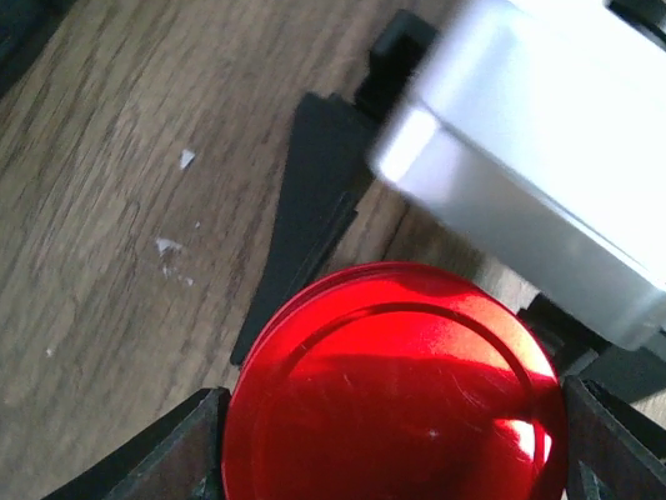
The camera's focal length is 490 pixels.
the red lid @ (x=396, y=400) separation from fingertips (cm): 1.1
